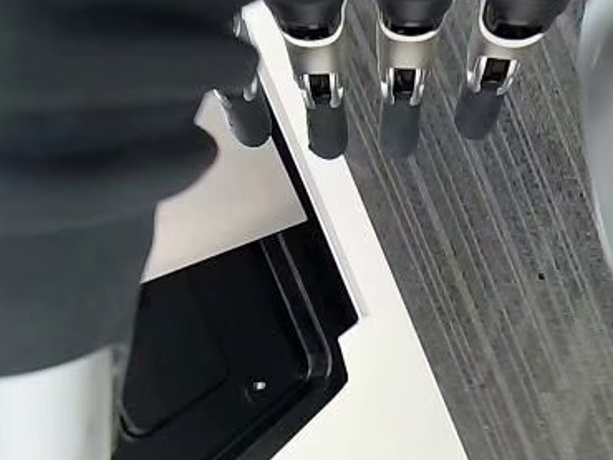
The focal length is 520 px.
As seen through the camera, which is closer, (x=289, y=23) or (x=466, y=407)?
(x=289, y=23)

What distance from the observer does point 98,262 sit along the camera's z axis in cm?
6.6

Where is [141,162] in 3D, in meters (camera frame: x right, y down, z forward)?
(-0.019, -0.008, 0.063)

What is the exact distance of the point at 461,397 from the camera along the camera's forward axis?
777 millimetres

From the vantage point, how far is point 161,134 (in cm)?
6.4

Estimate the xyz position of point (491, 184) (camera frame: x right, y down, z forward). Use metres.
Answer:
(0.240, -0.059, 0.662)

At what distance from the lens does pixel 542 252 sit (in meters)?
0.644

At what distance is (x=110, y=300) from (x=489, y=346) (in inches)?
28.88

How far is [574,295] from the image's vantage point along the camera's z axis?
63.5cm

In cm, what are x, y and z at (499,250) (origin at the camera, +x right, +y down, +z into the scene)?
(25.7, 2.8, 67.8)

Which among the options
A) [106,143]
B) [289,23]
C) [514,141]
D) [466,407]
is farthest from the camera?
[466,407]

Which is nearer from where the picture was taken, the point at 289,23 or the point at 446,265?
the point at 289,23

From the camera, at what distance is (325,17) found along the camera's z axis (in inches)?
4.61

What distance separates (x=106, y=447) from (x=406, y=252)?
2.320 feet

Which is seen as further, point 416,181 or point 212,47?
point 416,181

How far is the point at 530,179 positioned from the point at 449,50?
19.1 cm

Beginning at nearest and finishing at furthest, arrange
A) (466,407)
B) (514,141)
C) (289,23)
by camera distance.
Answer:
1. (289,23)
2. (514,141)
3. (466,407)

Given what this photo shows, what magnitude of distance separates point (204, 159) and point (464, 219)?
667 mm

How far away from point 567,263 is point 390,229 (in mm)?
250

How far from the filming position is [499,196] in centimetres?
65.8

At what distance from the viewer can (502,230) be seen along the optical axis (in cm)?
66.9

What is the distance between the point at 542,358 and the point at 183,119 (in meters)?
0.723

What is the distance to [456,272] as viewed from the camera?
2.380 ft
